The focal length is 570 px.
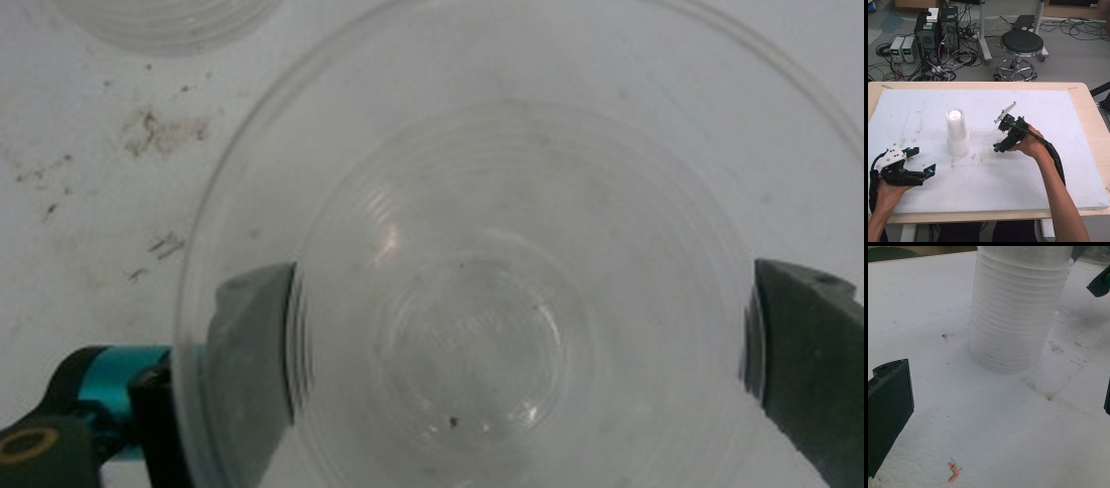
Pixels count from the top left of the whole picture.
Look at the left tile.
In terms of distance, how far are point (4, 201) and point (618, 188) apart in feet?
0.510

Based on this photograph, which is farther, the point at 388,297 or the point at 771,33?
the point at 771,33

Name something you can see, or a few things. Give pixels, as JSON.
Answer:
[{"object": "single clear cup", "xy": [472, 333]}]

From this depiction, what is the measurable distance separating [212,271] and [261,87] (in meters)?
0.051

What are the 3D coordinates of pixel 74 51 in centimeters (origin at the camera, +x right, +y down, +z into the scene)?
(-9.3, -5.1, 15.5)

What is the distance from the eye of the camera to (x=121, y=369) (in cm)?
7.8

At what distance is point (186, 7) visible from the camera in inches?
5.52

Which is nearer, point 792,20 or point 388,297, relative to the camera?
point 388,297

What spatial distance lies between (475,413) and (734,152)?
0.334ft

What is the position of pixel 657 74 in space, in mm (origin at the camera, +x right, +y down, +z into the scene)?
(64, -48, 159)

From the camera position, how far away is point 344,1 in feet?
0.526

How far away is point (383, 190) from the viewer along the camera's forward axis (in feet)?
0.486

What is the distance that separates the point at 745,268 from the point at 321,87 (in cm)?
12.3

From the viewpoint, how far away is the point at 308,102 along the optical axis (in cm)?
15.3

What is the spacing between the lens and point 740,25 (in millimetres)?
163

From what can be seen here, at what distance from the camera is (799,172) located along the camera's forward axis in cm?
15.3

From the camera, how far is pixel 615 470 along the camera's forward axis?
0.134 m
